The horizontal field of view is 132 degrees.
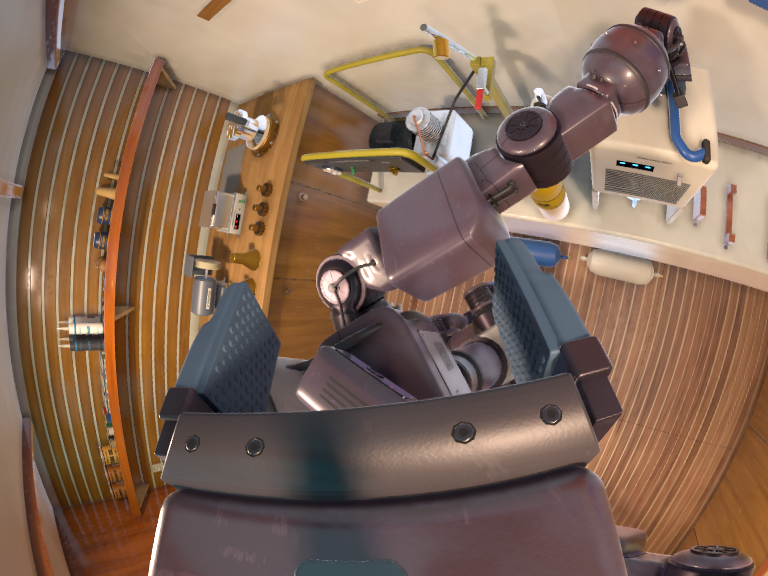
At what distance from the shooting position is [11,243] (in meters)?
0.76

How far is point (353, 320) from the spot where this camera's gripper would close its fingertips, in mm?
419

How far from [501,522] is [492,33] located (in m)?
1.04

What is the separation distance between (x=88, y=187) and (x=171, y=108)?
550 millimetres

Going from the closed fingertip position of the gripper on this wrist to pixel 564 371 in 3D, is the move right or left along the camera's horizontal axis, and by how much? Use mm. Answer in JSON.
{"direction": "right", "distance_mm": 48}

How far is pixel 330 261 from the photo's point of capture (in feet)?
1.79

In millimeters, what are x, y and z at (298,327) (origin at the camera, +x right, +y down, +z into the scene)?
(-390, 180, 1484)

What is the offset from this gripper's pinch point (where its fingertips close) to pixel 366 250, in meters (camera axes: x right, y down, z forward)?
(-0.024, -0.062, 0.385)

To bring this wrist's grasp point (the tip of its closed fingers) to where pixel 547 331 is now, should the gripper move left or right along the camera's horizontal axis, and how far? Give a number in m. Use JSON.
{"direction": "right", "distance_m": 0.047}

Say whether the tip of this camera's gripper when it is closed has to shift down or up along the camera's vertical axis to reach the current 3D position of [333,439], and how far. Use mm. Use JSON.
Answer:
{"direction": "down", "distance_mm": 26}

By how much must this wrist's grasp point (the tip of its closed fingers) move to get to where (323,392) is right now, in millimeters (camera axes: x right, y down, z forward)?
(-66, 116, 234)

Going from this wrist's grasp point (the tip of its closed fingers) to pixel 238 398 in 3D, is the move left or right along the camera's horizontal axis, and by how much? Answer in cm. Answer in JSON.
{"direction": "left", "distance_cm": 4.6}

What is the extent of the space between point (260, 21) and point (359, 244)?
2.949ft

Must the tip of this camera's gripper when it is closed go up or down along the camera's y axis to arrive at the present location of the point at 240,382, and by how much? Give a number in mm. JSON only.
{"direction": "down", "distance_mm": 29}

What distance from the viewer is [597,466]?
125.0 centimetres

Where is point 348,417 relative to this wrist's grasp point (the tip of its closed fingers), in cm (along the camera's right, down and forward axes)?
(-0.4, 2.3, -6.6)

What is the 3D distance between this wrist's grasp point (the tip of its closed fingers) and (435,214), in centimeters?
32.9

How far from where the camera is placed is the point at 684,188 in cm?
53.7

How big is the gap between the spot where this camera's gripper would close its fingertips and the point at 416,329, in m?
0.41

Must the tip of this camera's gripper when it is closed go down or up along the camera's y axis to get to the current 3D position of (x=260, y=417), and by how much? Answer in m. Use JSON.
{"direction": "down", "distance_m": 0.025}
